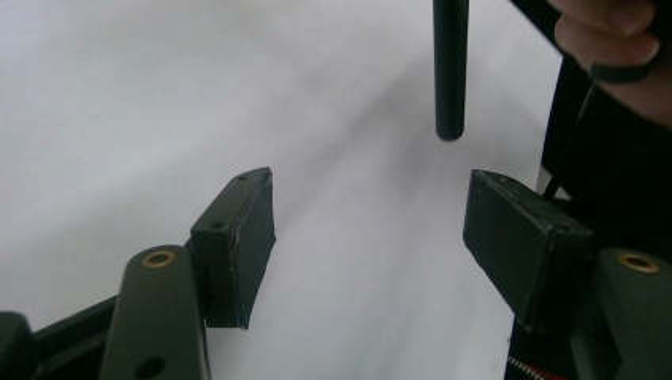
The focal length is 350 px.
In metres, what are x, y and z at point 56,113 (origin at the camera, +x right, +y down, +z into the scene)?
(-0.104, -0.029, 0.127)

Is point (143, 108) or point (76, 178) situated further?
point (143, 108)

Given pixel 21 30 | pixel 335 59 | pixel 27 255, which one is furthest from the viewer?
pixel 335 59

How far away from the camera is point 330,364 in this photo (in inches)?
5.45

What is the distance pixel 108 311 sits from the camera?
0.206ft

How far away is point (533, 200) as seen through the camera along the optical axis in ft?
0.271

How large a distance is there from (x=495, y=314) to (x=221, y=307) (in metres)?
0.173

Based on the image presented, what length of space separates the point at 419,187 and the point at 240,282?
151 mm

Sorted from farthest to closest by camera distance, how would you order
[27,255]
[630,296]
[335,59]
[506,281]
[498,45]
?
[498,45] → [335,59] → [27,255] → [506,281] → [630,296]

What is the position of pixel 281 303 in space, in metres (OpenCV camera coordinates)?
(-0.022, 0.046, 0.139)

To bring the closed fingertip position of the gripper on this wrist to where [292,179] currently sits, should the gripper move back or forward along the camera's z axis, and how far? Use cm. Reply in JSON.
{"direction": "forward", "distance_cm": 5.4}

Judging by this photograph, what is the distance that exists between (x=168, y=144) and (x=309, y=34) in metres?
0.120

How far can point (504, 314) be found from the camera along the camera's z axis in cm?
19.8

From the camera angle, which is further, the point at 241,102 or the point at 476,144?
the point at 476,144

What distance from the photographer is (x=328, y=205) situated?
0.556ft

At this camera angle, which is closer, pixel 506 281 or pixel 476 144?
pixel 506 281

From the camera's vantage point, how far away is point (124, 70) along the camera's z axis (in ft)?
0.481

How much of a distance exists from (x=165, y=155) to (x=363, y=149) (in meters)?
0.103

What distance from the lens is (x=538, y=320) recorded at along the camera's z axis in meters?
0.075

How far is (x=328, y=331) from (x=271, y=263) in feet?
0.122

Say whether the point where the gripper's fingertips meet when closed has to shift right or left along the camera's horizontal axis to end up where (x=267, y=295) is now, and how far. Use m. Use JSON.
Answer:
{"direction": "left", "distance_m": 0.037}

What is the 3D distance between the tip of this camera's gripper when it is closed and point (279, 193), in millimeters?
59

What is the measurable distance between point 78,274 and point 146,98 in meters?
0.075

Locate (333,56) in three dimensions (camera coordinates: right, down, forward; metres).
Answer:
(-0.002, -0.085, 0.217)

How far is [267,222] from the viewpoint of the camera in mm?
97

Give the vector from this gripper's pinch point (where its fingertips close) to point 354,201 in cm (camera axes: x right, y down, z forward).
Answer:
(-0.1, 0.4, 6.6)

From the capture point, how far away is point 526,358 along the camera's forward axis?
191mm
